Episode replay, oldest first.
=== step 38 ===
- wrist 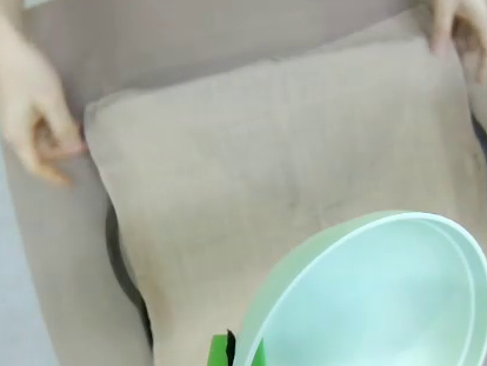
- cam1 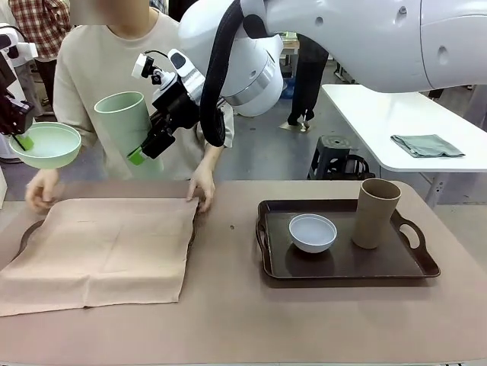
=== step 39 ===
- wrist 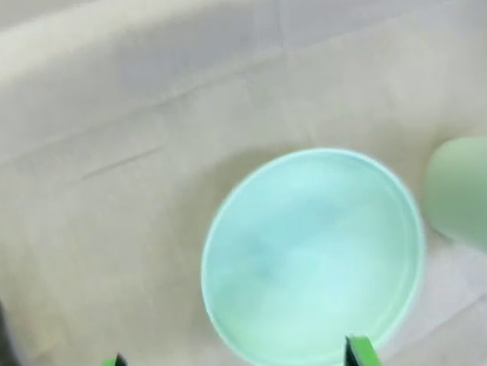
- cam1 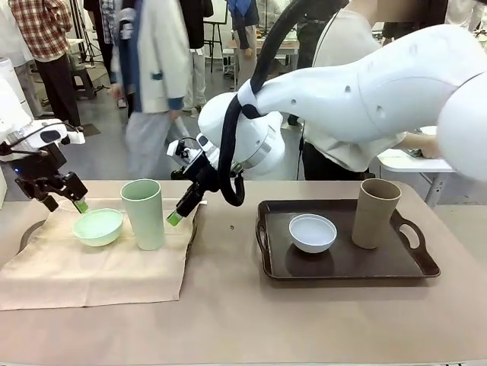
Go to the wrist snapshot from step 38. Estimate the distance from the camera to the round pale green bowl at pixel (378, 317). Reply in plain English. The round pale green bowl at pixel (378, 317) sits 0.162m from the camera.
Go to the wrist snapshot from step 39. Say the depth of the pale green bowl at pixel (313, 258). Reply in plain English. The image puts the pale green bowl at pixel (313, 258) at a depth of 0.253m.
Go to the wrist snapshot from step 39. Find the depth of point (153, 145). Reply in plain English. The z-distance from the camera to point (153, 145) is 0.231m.
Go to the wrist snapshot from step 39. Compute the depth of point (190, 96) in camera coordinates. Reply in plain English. The depth at point (190, 96) is 0.234m.
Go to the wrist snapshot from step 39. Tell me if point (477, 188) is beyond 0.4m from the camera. no
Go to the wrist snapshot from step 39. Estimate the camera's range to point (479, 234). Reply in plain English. Point (479, 234) appears at a camera distance of 0.224m.
